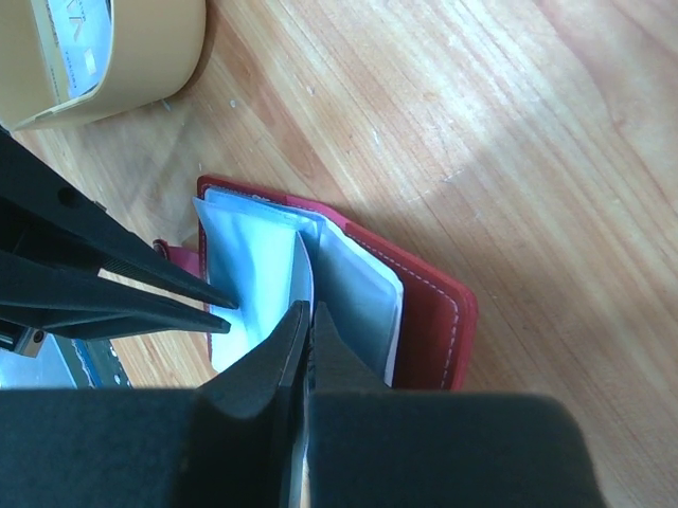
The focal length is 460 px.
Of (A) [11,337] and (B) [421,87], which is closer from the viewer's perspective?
(B) [421,87]

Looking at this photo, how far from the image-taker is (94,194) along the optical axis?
12.02 inches

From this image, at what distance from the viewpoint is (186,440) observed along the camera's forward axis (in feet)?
0.110

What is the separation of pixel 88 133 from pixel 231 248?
16.3cm

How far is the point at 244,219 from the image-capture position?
0.192 meters

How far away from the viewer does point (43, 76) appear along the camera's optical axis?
288mm

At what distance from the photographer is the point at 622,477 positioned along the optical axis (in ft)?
0.408

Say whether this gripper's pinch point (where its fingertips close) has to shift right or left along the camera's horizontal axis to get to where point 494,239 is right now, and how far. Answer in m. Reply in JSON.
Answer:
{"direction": "right", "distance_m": 0.054}

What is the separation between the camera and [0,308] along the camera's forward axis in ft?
0.576

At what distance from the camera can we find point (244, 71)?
181 mm

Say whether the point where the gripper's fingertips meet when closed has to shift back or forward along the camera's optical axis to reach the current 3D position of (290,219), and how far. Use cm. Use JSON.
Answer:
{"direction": "forward", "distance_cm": 2.6}

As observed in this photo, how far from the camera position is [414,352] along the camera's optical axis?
0.155 meters

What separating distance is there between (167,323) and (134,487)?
183 mm

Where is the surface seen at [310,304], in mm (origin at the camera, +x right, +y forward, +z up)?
(-9, 152, -17)

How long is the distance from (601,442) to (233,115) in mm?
174

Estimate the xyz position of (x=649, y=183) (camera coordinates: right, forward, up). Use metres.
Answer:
(0.071, 0.104, 0.016)

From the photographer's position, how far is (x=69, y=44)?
216 millimetres

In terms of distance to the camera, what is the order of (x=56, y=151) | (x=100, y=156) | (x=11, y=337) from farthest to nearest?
(x=56, y=151) → (x=100, y=156) → (x=11, y=337)

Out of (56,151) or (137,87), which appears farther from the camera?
(56,151)

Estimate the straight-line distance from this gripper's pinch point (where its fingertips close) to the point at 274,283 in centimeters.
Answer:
4.4

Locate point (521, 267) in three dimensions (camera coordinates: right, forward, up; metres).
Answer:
(0.051, 0.128, -0.004)

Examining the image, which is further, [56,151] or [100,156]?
[56,151]

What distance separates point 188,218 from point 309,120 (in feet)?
0.336

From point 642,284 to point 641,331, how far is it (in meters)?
0.012

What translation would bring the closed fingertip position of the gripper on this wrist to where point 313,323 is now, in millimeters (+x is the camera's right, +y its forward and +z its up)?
(2, -26, 0)

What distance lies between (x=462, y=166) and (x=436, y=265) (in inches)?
1.26

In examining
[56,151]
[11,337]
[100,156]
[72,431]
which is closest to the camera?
[72,431]
